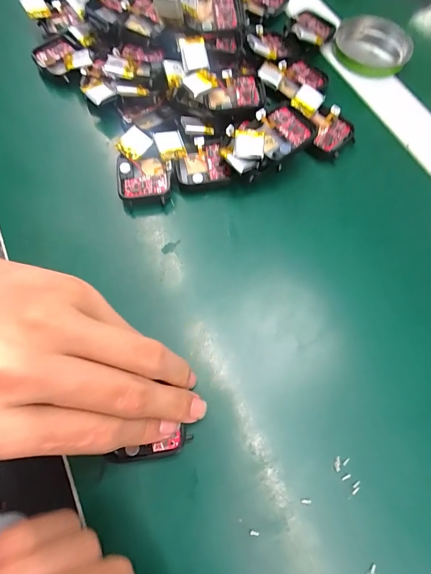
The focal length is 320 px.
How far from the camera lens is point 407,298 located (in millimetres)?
562

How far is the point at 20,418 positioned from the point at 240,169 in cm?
17.4

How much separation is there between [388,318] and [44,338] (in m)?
0.594

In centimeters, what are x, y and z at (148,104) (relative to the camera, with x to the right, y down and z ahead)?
(-5.1, -13.9, 24.4)

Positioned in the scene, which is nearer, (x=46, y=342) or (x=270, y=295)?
(x=46, y=342)

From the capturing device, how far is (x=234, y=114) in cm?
22.2

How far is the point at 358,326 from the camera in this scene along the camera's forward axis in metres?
0.595

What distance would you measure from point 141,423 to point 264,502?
79 mm

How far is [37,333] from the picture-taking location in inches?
4.47

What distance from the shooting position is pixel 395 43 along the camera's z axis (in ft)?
0.948

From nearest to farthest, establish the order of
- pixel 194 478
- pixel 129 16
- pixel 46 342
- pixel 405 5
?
pixel 46 342, pixel 194 478, pixel 129 16, pixel 405 5

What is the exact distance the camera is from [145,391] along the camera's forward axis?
0.135 metres

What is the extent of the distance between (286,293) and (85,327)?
517mm

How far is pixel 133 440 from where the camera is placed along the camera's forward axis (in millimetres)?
144

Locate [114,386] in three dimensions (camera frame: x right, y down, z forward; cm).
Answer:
(-4.0, 3.9, 12.6)

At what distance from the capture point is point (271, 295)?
0.612 metres

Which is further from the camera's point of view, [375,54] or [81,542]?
[375,54]

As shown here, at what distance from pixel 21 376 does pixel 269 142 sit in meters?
0.203

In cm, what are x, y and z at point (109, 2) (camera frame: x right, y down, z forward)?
(-8.5, -22.8, 25.7)

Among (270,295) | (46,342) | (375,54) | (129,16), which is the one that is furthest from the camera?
(270,295)

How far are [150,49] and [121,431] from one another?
266 mm

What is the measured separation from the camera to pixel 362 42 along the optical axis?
29.5 centimetres
